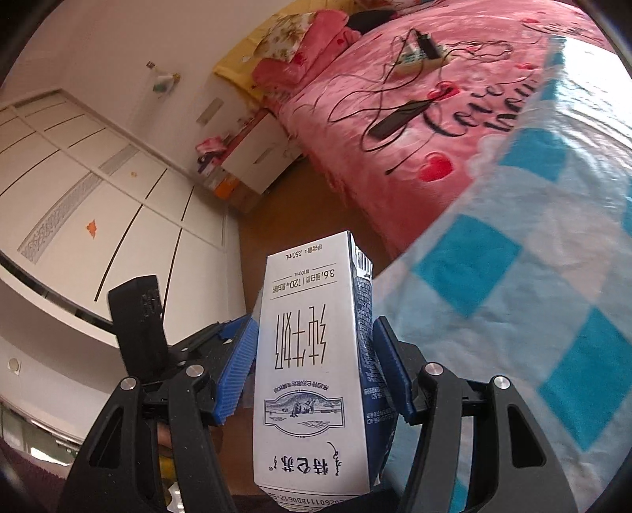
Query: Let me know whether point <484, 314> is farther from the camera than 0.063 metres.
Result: Yes.
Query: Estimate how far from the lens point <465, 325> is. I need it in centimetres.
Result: Looks like 11.1 centimetres.
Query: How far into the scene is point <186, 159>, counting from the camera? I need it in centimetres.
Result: That's 174.0 centimetres.
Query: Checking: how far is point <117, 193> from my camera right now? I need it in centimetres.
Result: It's 100.7 centimetres away.
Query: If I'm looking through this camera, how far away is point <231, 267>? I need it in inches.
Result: 59.4 inches from the camera.
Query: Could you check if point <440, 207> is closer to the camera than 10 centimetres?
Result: No.
